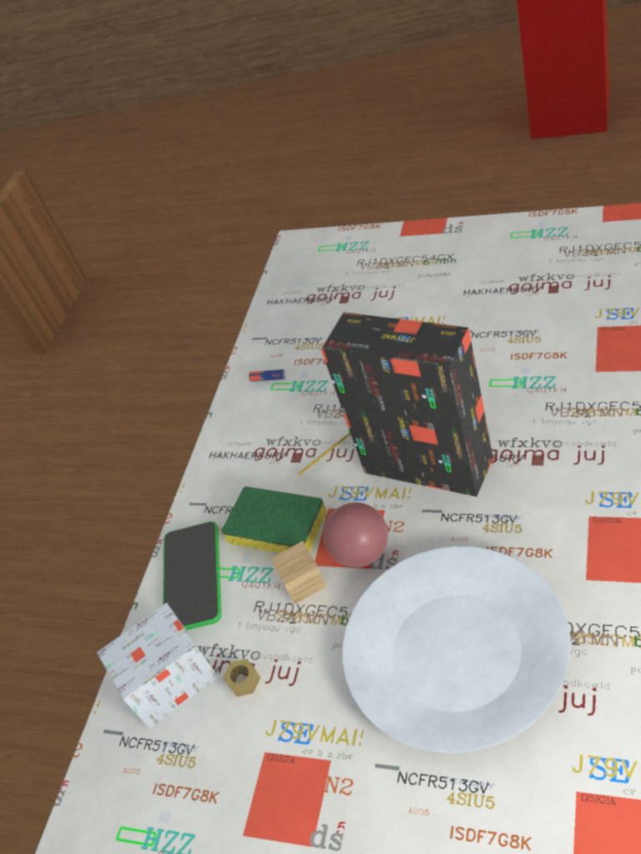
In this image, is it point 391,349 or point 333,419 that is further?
point 333,419

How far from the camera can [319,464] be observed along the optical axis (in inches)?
45.45

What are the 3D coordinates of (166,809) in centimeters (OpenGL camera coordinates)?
(-15.1, -37.6, -90.5)

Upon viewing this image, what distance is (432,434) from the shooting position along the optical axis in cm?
100.2

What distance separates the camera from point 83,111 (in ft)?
11.65

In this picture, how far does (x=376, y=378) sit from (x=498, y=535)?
0.23m

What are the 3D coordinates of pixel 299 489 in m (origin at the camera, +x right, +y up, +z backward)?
(-0.026, -0.077, -1.135)

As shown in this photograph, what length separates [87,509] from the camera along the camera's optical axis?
7.053 feet

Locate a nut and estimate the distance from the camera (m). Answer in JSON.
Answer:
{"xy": [238, 670], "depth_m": 0.978}

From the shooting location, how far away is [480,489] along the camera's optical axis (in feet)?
3.49

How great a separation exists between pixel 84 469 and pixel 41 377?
424 mm

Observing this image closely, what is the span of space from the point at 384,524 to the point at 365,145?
2135mm

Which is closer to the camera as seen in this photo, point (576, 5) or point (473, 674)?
point (473, 674)

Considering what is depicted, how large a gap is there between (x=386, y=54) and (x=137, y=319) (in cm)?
143.2

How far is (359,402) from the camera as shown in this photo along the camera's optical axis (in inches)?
40.00

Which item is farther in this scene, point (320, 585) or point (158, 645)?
point (320, 585)

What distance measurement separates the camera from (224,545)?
3.632 feet

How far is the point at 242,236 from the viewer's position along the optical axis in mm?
2736
